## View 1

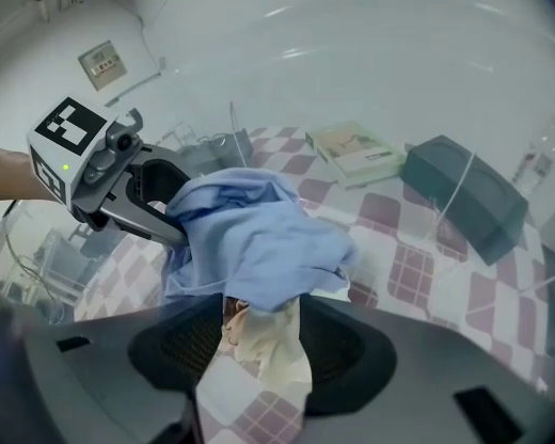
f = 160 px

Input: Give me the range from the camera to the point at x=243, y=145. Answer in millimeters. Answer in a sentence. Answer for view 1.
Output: I'd estimate 423 mm.
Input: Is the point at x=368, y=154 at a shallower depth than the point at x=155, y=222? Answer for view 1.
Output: no
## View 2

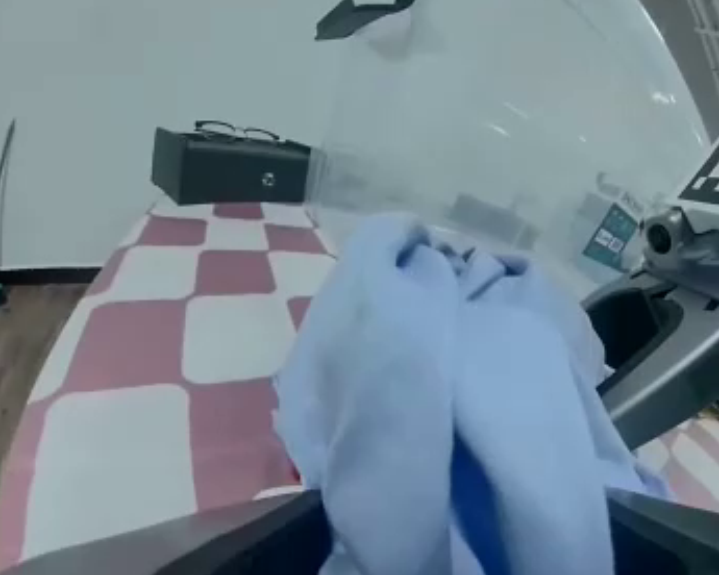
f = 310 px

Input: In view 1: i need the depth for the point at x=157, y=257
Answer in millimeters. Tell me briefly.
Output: About 314 mm from the camera.
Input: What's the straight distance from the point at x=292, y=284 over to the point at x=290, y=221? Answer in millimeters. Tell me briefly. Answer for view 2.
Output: About 182 mm apart.
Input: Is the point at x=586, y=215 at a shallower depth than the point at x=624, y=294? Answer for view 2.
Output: no
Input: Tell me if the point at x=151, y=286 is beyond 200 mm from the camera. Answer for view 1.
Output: yes
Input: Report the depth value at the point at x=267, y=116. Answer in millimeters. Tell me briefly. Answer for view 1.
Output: Maybe 693 mm.
